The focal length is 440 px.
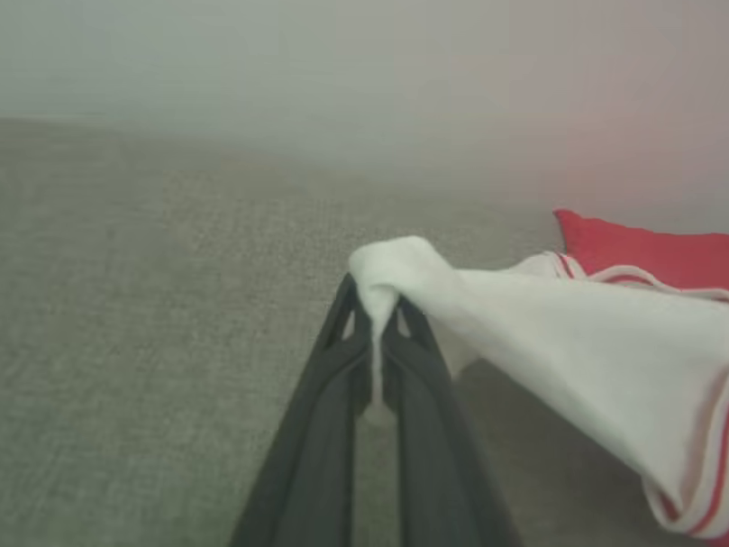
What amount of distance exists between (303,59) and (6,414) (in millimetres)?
318

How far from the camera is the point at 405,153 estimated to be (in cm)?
40.8

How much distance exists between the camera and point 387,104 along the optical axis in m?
0.377

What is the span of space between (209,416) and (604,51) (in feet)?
1.187

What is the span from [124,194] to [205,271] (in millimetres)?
78

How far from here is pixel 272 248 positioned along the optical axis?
0.729ft

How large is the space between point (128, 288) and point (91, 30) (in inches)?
12.41

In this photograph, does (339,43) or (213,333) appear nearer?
(213,333)

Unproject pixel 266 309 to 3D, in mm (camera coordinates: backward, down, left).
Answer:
(-193, 15, 42)

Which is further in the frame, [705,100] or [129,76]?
[129,76]

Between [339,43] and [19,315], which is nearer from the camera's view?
[19,315]

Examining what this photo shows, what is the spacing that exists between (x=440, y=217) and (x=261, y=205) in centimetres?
10.5

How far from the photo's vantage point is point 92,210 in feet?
0.739

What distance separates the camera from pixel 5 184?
0.766 feet

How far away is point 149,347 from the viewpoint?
0.172 meters

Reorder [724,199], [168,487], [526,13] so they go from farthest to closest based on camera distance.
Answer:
[724,199] > [526,13] > [168,487]

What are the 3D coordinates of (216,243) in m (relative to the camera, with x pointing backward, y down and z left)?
(-0.219, -0.015, 0.072)

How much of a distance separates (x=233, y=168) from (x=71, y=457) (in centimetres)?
17.9

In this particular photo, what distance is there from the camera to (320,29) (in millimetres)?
343

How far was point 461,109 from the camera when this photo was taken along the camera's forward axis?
14.52 inches

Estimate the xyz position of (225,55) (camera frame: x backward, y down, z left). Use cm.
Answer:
(-37.2, -18.7, 11.9)

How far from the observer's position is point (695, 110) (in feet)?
1.098

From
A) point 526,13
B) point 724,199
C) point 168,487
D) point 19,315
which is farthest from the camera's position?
point 724,199
